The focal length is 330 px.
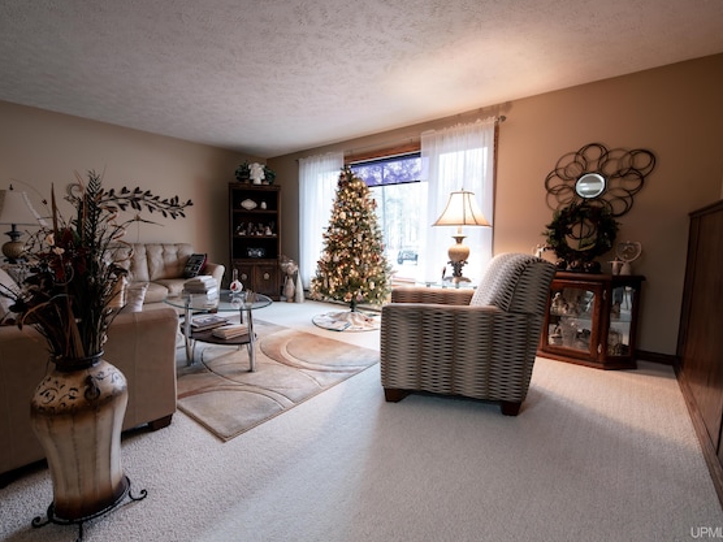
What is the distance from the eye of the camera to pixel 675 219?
279 cm

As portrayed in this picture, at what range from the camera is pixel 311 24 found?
7.07 ft

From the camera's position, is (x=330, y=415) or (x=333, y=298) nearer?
(x=330, y=415)

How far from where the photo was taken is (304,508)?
1.30 meters

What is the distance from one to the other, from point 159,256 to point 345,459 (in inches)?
154

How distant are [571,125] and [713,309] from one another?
6.56 ft

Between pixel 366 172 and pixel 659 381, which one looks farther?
pixel 366 172

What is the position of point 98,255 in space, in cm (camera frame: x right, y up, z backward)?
(-91, 5, -111)

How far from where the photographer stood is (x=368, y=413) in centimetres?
200

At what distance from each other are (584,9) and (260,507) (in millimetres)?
3130

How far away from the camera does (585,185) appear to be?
307 centimetres

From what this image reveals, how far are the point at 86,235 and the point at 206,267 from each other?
136 inches

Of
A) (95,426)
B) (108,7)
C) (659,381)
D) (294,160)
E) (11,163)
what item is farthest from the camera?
(294,160)

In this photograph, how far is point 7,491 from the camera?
1.33 meters

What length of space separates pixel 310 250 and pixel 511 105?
3310mm

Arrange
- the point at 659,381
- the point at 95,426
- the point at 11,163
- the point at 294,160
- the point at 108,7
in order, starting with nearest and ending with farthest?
1. the point at 95,426
2. the point at 108,7
3. the point at 659,381
4. the point at 11,163
5. the point at 294,160

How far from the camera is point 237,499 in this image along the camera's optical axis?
133cm

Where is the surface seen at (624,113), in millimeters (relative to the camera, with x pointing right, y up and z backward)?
(2234, 1341, -2905)

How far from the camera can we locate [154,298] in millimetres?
3568

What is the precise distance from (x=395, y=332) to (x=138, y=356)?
1418mm

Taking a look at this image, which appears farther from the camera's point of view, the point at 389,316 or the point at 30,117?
the point at 30,117

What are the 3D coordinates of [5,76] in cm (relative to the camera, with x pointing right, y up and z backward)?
(-313, 171, -279)

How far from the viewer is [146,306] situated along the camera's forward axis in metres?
3.36
